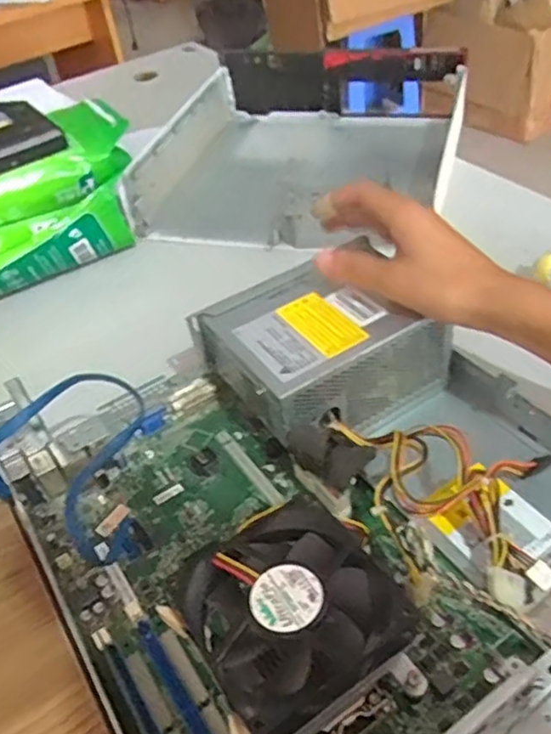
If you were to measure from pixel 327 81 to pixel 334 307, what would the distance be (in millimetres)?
543

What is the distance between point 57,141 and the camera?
64.1 centimetres

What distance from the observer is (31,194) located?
0.646 meters

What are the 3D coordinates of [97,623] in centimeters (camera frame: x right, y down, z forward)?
(-10.7, 15.3, 37.1)

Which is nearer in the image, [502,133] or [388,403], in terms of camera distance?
[388,403]

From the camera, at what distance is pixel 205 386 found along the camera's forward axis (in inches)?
19.83

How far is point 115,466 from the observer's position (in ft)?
1.508

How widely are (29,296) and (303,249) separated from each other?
32.7 cm

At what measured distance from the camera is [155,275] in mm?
735

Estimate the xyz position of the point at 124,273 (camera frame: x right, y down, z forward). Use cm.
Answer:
(-17.4, -10.7, 73.6)

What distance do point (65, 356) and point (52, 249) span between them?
16.6cm

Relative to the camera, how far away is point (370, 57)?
2.708ft

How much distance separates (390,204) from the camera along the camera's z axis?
42.5 cm

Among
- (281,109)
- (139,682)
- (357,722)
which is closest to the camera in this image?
(357,722)

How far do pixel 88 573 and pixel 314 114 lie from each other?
736 millimetres

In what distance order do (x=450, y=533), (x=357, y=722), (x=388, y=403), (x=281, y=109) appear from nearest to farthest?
(x=357, y=722)
(x=450, y=533)
(x=388, y=403)
(x=281, y=109)

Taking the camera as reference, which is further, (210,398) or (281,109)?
(281,109)

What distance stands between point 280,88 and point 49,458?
2.243 feet

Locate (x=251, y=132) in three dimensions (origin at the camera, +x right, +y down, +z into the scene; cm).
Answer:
(-3.5, -34.1, 93.4)

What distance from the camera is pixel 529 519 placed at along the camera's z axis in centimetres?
39.8

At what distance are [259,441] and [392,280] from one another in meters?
0.153

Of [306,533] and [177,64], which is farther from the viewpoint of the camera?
[177,64]

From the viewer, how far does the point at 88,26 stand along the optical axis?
6.502 ft
